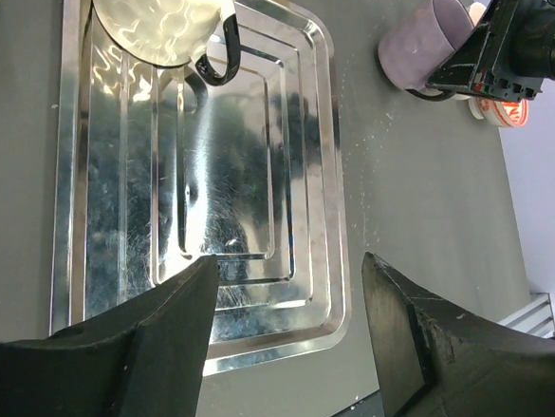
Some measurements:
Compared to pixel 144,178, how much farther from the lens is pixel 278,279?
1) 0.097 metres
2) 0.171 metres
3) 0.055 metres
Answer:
3) 0.055 metres
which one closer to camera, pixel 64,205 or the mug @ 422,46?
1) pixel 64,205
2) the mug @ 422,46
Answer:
1) pixel 64,205
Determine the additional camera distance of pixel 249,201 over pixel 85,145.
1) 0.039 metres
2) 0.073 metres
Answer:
2) 0.073 metres
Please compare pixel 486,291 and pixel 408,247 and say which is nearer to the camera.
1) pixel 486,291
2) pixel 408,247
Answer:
2) pixel 408,247
